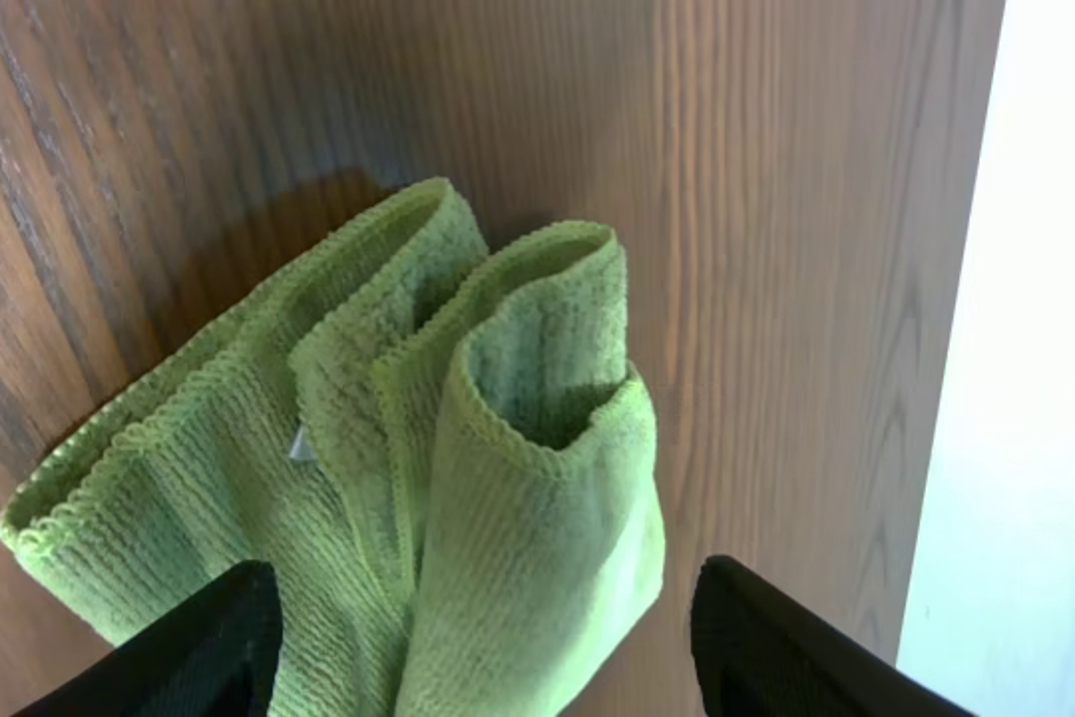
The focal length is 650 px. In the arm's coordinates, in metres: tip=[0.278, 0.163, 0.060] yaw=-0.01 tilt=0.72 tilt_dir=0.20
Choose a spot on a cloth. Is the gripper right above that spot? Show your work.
Cloth: pixel (458, 538)
Where the gripper would land: (316, 470)
Gap right in the picture ≈ 0.017 m
Gap up in the picture ≈ -0.011 m
Picture right, in the arm's axes = (cos(yaw), sin(yaw)) = (cos(-0.01), sin(-0.01)) = (1.000, -0.010)
Picture up, in the arm's axes = (-sin(yaw), cos(yaw)) = (0.010, 1.000)
Move = gap right × picture right + gap up × picture up = 0.017 × (1.000, -0.010) + (-0.011) × (0.010, 1.000) = (0.017, -0.011) m
Goal = tip + move = (0.278, 0.163) + (0.017, -0.011) = (0.295, 0.152) m
Length of the move = √(0.017² + (-0.011)²) = 0.02025 m
Lined up (within 0.02 m)? 0.02025 ≥ 0.02, so no
